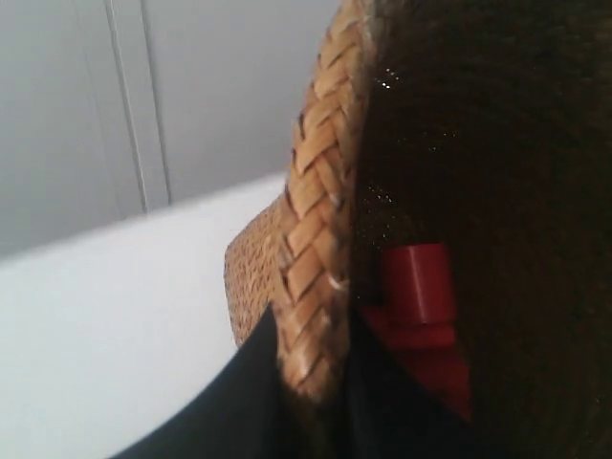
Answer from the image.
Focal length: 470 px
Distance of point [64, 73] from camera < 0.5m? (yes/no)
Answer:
No
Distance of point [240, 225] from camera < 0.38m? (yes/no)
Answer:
No
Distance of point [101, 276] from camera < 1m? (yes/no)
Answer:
Yes
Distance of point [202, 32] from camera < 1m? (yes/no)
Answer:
Yes
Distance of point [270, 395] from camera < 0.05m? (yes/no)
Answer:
No
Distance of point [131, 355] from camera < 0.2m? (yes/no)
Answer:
No
